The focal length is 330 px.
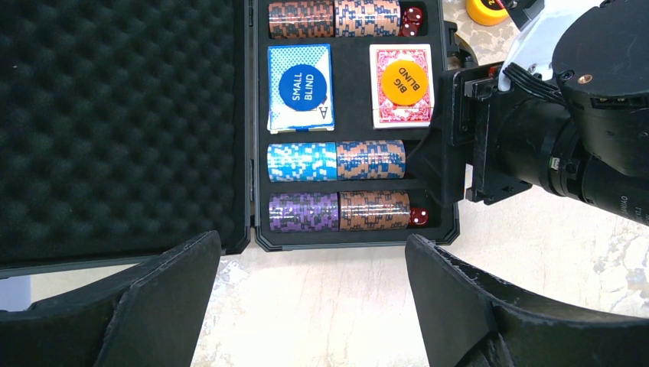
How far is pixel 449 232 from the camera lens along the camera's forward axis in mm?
341

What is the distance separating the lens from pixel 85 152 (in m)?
0.250

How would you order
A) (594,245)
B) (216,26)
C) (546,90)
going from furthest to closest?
(594,245) → (216,26) → (546,90)

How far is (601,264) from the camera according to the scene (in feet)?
1.287

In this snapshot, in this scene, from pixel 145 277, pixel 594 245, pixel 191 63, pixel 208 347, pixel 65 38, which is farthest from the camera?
pixel 594 245

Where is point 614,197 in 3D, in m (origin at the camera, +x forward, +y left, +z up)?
(0.166, -0.145, -0.006)

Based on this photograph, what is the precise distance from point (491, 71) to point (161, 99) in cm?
27.1

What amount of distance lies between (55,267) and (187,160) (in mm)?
131

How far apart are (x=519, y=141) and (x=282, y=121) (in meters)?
0.214

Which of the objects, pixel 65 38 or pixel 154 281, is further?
pixel 65 38

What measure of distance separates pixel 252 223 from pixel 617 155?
0.937 feet

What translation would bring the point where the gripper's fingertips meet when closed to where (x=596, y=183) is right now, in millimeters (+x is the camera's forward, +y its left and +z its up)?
(24, -148, 25)

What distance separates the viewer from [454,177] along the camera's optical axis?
0.820ft

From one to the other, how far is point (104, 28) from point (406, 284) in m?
0.384

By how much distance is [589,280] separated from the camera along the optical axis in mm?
390

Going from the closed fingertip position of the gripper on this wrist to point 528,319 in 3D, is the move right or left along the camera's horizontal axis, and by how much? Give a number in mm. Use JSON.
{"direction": "right", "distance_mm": 44}

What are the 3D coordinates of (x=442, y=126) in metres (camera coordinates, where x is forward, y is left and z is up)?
(0.237, -0.082, 0.042)

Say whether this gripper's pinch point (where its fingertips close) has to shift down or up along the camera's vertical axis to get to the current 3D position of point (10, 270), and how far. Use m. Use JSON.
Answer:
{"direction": "down", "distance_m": 0.028}

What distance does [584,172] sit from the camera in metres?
0.177

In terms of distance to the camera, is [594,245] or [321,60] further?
[594,245]

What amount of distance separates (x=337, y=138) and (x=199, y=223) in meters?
0.159

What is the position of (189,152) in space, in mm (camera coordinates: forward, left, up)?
(312, 132, 31)

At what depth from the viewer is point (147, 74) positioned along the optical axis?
11.37 inches

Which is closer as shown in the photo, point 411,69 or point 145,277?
point 145,277

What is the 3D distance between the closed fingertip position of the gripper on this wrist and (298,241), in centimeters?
18.9

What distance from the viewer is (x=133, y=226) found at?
0.885 feet

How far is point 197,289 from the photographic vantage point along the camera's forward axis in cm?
12.1
